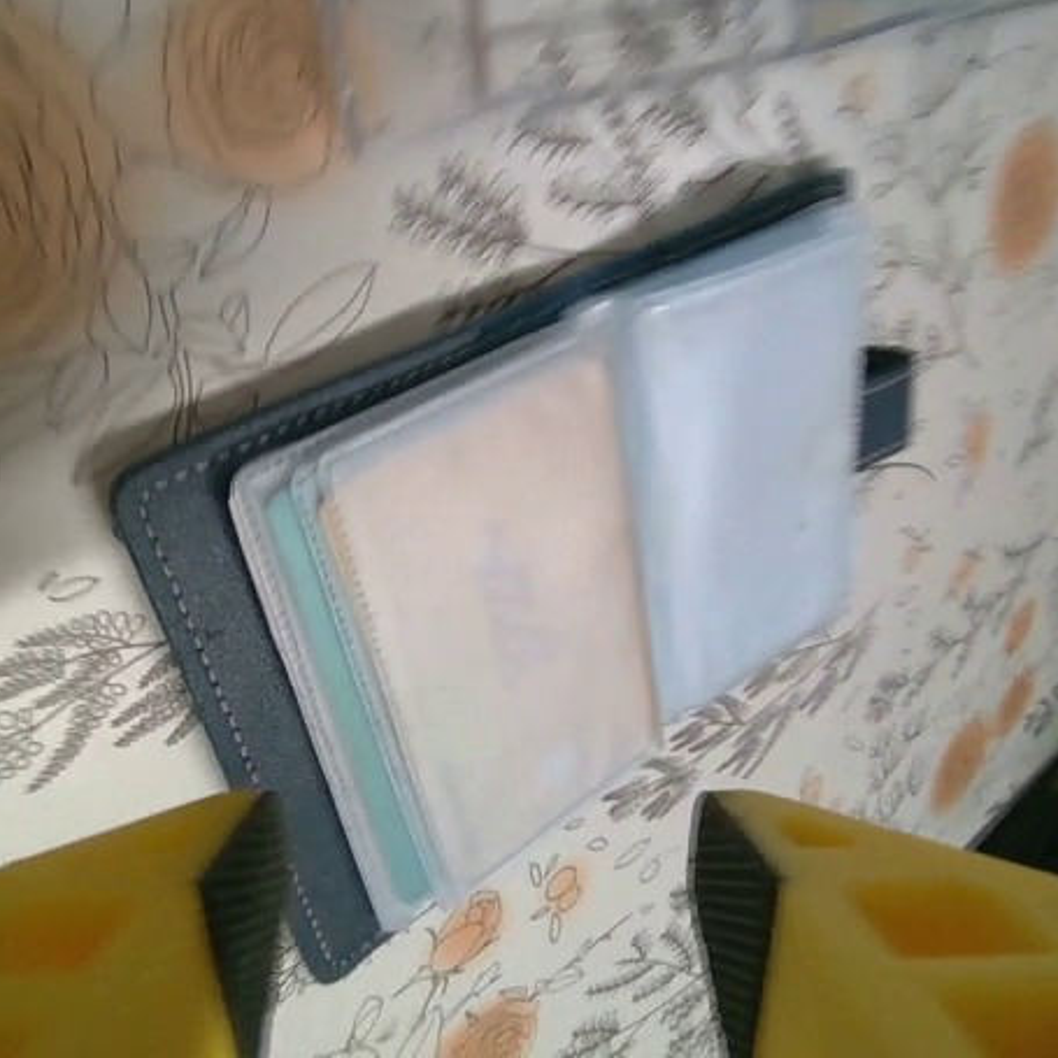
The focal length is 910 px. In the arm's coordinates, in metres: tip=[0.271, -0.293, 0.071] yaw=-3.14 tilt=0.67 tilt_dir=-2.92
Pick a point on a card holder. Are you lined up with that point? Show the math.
Card holder: pixel (173, 517)
Where the gripper would land if lowered vertically: (288, 668)
Offset right in the picture ≈ -0.013 m
Offset up in the picture ≈ 0.025 m
Picture right, in the arm's axes = (cos(yaw), sin(yaw)) = (cos(-3.14), sin(-3.14)) = (-1.000, -0.002)
Picture up, in the arm's axes = (-sin(yaw), cos(yaw)) = (0.002, -1.000)
Move = offset right × picture right + offset up × picture up = -0.013 × (-1.000, -0.002) + 0.025 × (0.002, -1.000) = (0.013, -0.025) m
New position = tip + move = (0.271, -0.293) + (0.013, -0.025) = (0.284, -0.318) m
Distance to move = √(0.013² + (-0.025)²) = 0.028 m
Lined up (within 0.02 m)? 0.028 ≥ 0.02, so no
